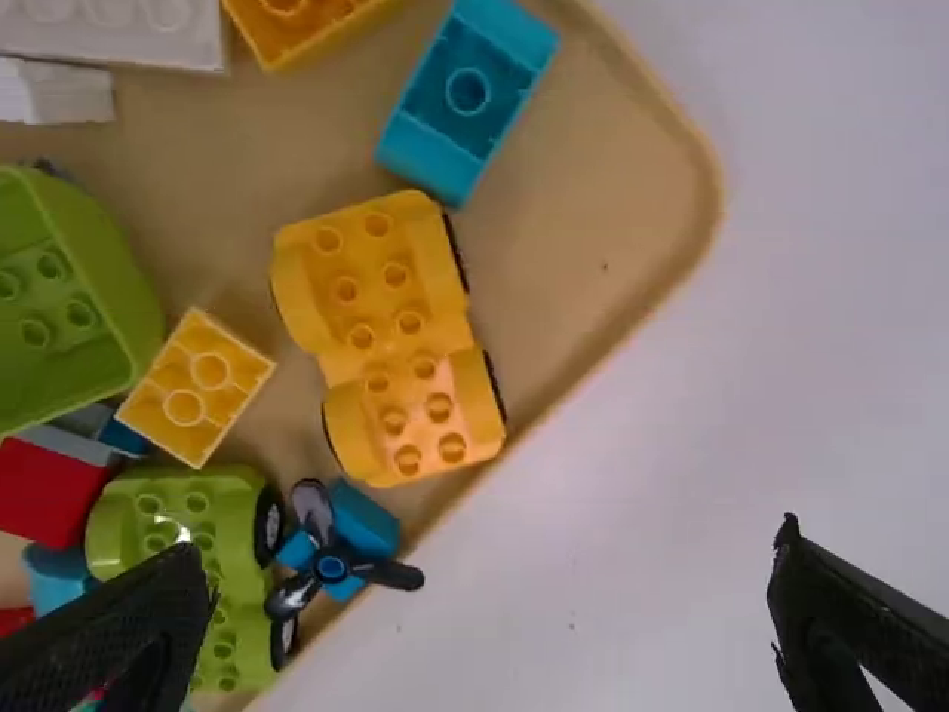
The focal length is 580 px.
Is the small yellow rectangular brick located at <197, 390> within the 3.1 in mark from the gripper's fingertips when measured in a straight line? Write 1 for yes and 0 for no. 0
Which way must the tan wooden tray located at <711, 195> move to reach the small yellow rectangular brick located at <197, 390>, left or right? left
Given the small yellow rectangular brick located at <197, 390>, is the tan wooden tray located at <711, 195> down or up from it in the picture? up
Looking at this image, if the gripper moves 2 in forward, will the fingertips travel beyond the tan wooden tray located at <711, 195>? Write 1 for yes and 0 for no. 0
